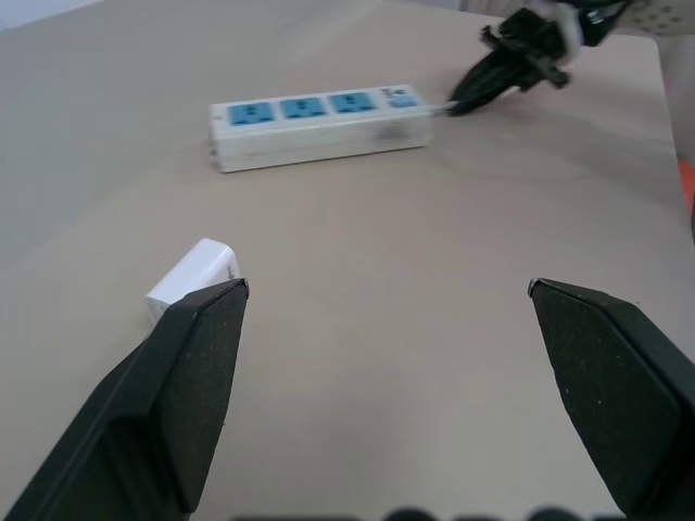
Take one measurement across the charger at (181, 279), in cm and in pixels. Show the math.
Physical size ~ 4.6 cm
Edge pixels: (147, 299), (232, 251)
Apparent size = sqrt((232 - 147)**2 + (299 - 251)**2) = 98 px
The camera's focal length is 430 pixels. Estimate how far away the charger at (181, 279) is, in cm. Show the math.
Depth = focal length * physical size / apparent size = 430 * 4.6 / 98 = 20.2 cm
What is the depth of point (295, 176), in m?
0.328
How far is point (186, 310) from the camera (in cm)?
7.5
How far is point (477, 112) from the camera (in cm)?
40.6
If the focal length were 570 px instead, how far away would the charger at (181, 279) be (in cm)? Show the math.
Depth = focal length * physical size / apparent size = 570 * 4.6 / 98 = 26.8 cm
